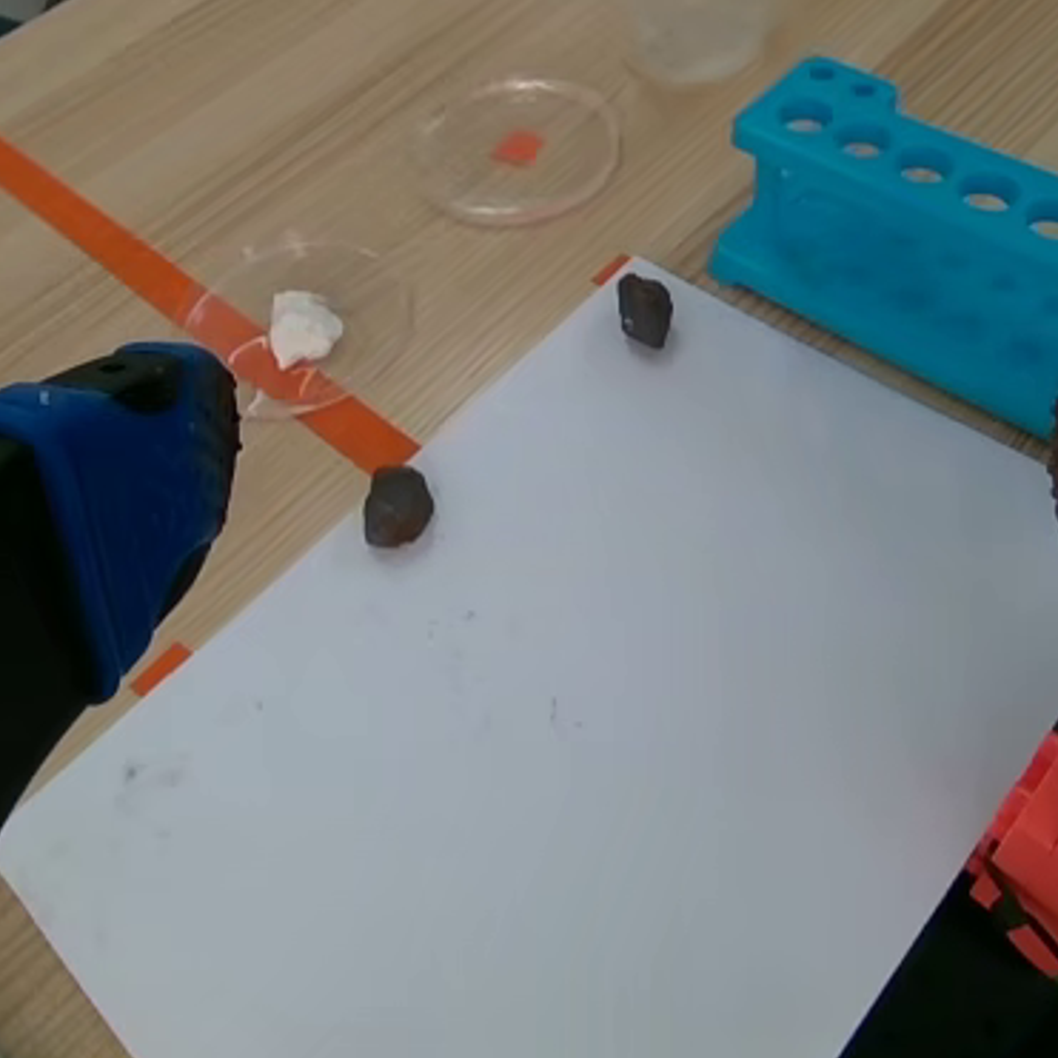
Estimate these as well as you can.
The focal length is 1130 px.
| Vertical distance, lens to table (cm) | 31 |
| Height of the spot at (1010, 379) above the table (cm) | 2 |
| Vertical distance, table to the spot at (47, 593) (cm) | 23 |
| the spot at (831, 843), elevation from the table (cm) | 0 |
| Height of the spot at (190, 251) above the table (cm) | 0 |
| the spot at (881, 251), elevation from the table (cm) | 4 |
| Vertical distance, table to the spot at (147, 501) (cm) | 23 |
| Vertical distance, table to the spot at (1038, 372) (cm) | 2 |
